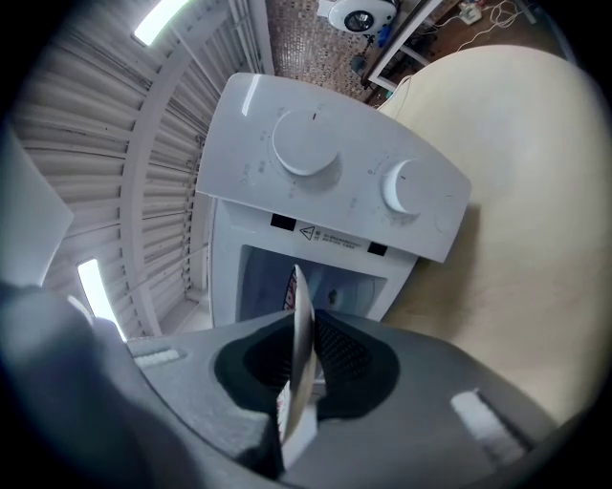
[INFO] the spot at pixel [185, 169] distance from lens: 183 cm
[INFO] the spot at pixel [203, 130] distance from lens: 182 cm
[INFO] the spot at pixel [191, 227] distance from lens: 246 cm
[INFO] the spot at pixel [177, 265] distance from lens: 223 cm
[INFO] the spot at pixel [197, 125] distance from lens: 164 cm
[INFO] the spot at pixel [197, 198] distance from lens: 233 cm
